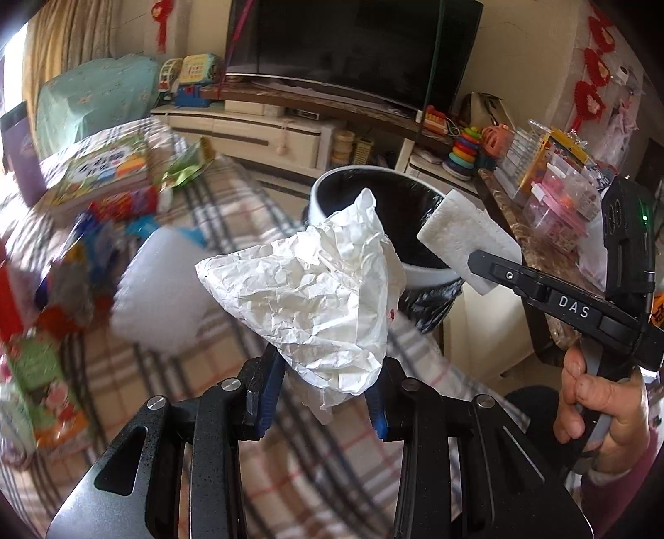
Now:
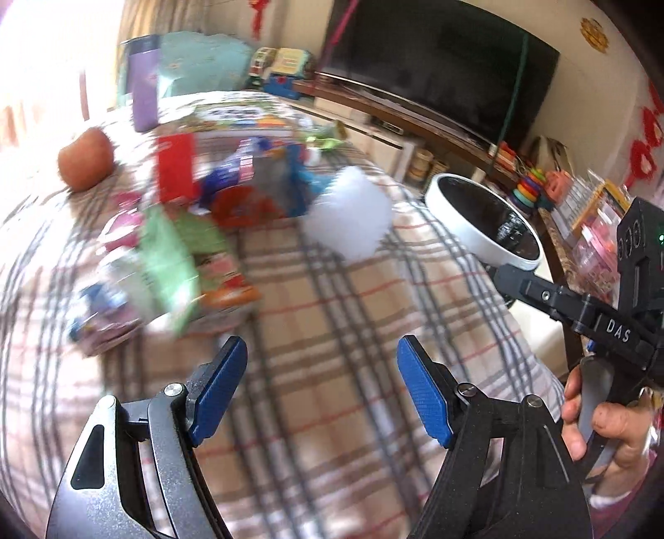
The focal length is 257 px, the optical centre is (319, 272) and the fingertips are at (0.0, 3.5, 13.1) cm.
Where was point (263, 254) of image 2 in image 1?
[101, 360]
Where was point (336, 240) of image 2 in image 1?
[147, 332]
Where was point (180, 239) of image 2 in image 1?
[18, 377]
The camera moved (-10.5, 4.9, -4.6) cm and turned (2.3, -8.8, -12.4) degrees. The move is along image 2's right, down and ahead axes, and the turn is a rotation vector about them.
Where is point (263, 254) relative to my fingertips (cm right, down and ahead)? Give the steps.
Same point in image 1: (101, 360)
Lens distortion: too large to triangulate
Depth by eye: about 19.6 cm
Right of the camera = (x - centre x) * depth / focal length = (263 - 319) * 19.6 / 257 = -4.3 cm
Down from the camera = (y - centre y) * depth / focal length = (254 - 272) * 19.6 / 257 = -1.4 cm
Offset = (right, down, depth) - fingertips = (-4.3, -1.4, 19.6) - (0.0, 3.5, 13.1) = (-4.3, -4.9, 6.5) cm
Is that point where the fingertips would close? no
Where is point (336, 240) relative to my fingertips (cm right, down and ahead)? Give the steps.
Same point in image 1: (147, 332)
Lens distortion: too large to triangulate
Depth by eye: about 18.8 cm
Right of the camera = (x - centre x) * depth / focal length = (336 - 319) * 18.8 / 257 = 1.2 cm
Down from the camera = (y - centre y) * depth / focal length = (240 - 272) * 18.8 / 257 = -2.3 cm
Offset = (right, down, depth) - fingertips = (1.2, -2.3, 18.8) - (0.0, 3.5, 13.1) = (1.2, -5.8, 5.7) cm
Is that point where the fingertips would close? no
